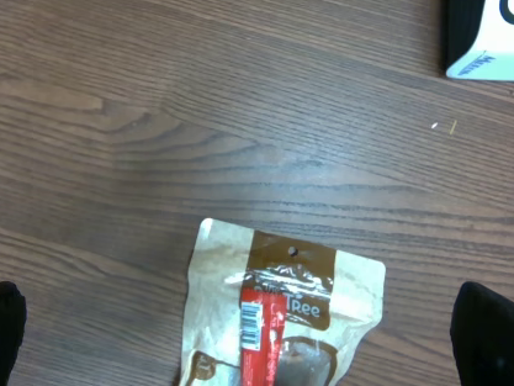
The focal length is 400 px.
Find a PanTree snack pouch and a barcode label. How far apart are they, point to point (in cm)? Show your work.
PanTree snack pouch: at (284, 306), depth: about 30.8 cm
Barcode label: at (250, 307), depth: about 30.5 cm
Offset in the image plane: about 2.6 cm
Depth offset = 30.8 - 30.5 = 0.3 cm
Straight-line distance = sqrt(offset in the image plane^2 + depth offset^2) = sqrt(2.6^2 + 0.3^2) = 2.6 cm
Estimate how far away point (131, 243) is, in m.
0.327
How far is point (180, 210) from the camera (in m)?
0.329
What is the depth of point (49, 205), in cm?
32.6
